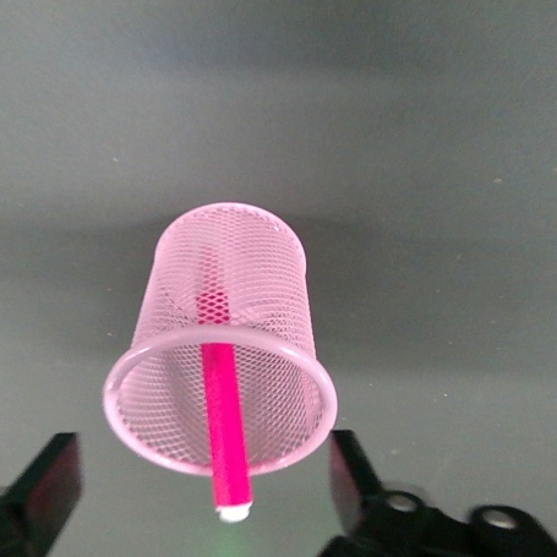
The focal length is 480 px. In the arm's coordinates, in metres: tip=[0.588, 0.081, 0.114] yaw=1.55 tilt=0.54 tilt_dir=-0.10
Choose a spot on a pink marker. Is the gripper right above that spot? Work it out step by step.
Pink marker: pixel (224, 427)
Spot straight below the gripper: (214, 384)
Gap right in the image ≈ 0.004 m
Gap up in the image ≈ -0.014 m
Image right, in the arm's axes = (cos(yaw), sin(yaw)) = (cos(1.55), sin(1.55)) = (0.021, 1.000)
Image up, in the arm's axes = (-sin(yaw), cos(yaw)) = (-1.000, 0.021)
Move = gap right × image right + gap up × image up = 0.004 × (0.021, 1.000) + (-0.014) × (-1.000, 0.021) = (0.014, 0.004) m
Goal = tip + move = (0.588, 0.081) + (0.014, 0.004) = (0.602, 0.085) m
Length of the move = √(0.014² + 0.004²) = 0.015 m
Lined up (within 0.02 m)? 0.015 < 0.02, so yes
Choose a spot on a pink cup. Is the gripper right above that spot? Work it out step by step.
Pink cup: pixel (245, 268)
Spot straight below the gripper: (214, 384)
Gap right in the image ≈ 0.012 m
Gap up in the image ≈ 0.038 m
Image right, in the arm's axes = (cos(yaw), sin(yaw)) = (cos(1.55), sin(1.55)) = (0.021, 1.000)
Image up, in the arm's axes = (-sin(yaw), cos(yaw)) = (-1.000, 0.021)
Move = gap right × image right + gap up × image up = 0.012 × (0.021, 1.000) + 0.038 × (-1.000, 0.021) = (-0.038, 0.013) m
Goal = tip + move = (0.588, 0.081) + (-0.038, 0.013) = (0.550, 0.094) m
Length of the move = √((-0.038)² + 0.013²) = 0.040 m
Lined up (within 0.02 m)? 0.040 ≥ 0.02, so no
